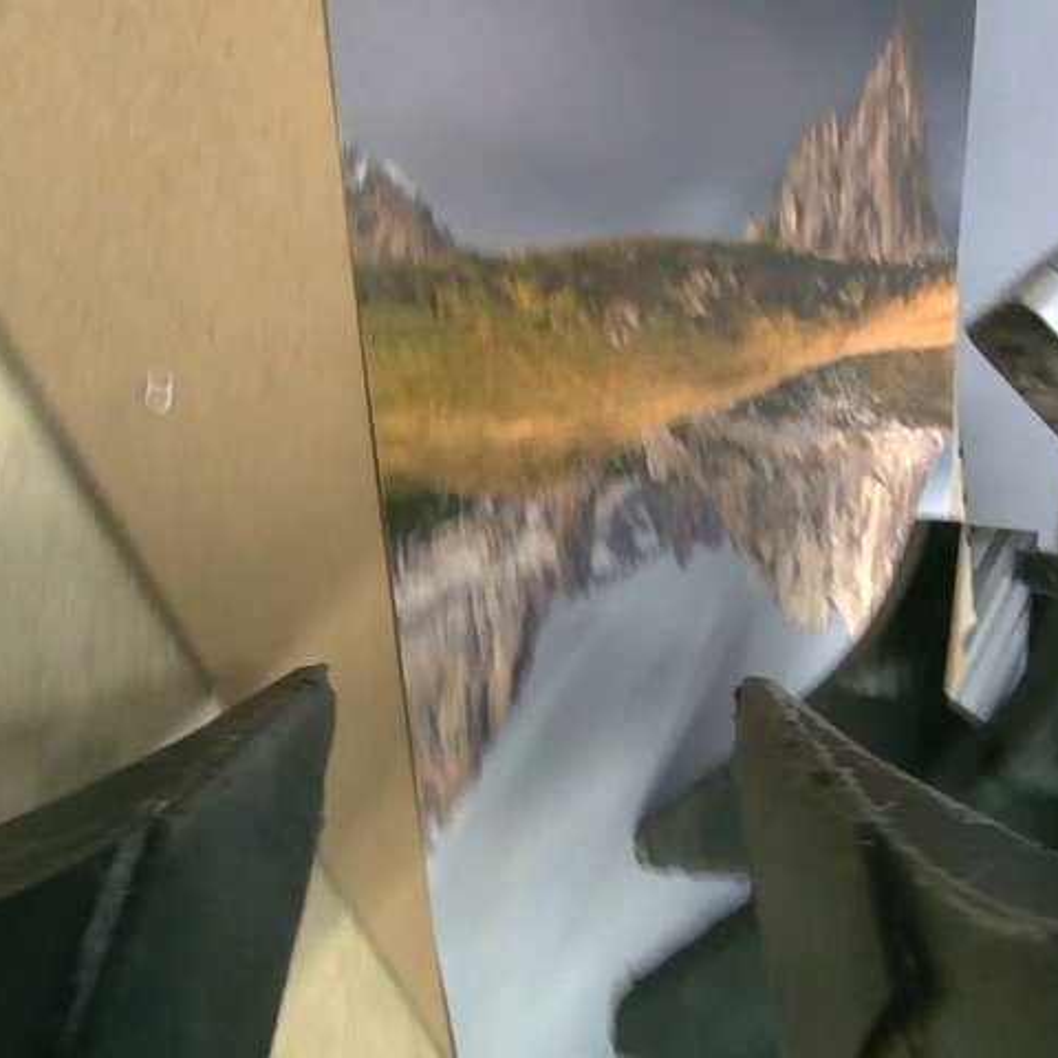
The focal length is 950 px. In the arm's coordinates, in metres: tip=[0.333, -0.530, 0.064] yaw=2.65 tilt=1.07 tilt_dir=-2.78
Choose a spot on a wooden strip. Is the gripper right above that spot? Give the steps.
Wooden strip: at (106, 131)
Going straight down, the gripper lands at: (366, 651)
Offset right in the image ~ -0.045 m
Offset up in the image ~ 0.080 m
Image right, in the arm's axes = (cos(yaw), sin(yaw)) = (cos(2.65), sin(2.65)) = (-0.882, 0.472)
Image up, in the arm's axes = (-sin(yaw), cos(yaw)) = (-0.472, -0.882)
Move = offset right * image right + offset up * image up = -0.045 * (-0.882, 0.472) + 0.080 * (-0.472, -0.882) = (0.002, -0.092) m
Target = tip + move = (0.333, -0.530) + (0.002, -0.092) = (0.335, -0.622) m
Distance to move = sqrt(0.002**2 + (-0.092)**2) = 0.092 m
Lined up (within 0.02 m)? 0.092 >= 0.02, so no
